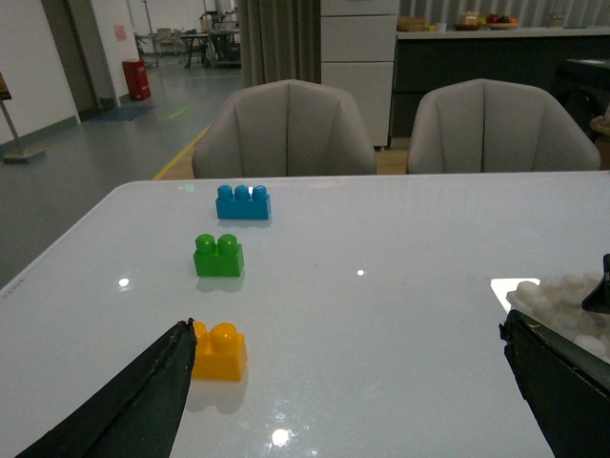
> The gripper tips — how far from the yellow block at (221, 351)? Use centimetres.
30.2 centimetres.
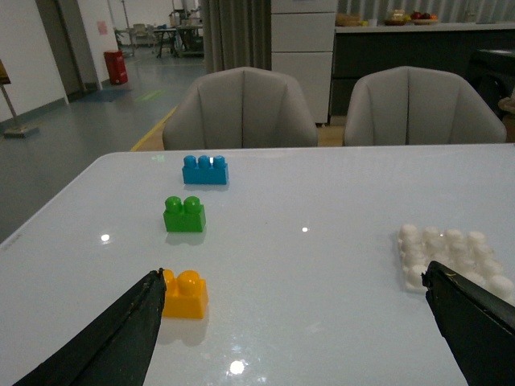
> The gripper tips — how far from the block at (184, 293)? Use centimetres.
30.4 centimetres.
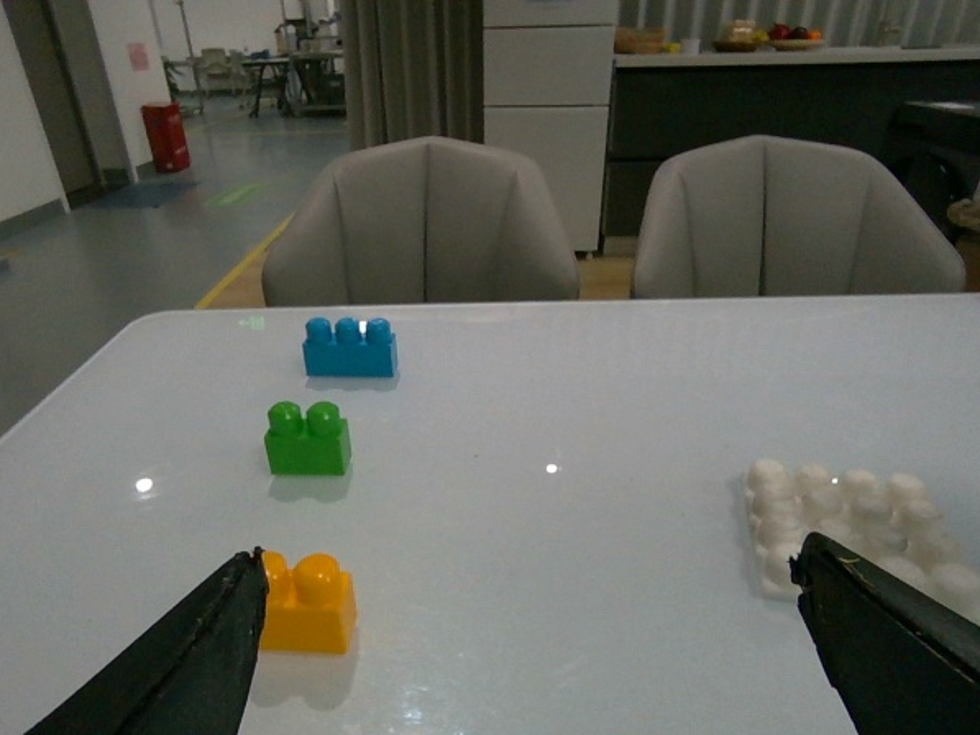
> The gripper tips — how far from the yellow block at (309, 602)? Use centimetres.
30.3 centimetres.
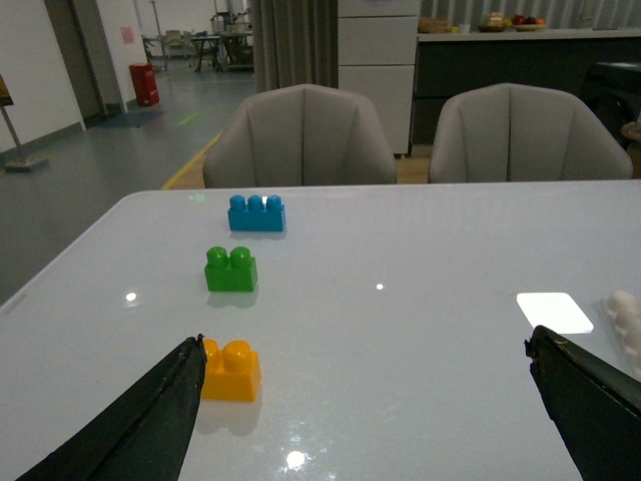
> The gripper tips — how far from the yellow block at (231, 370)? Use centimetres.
30.2 centimetres.
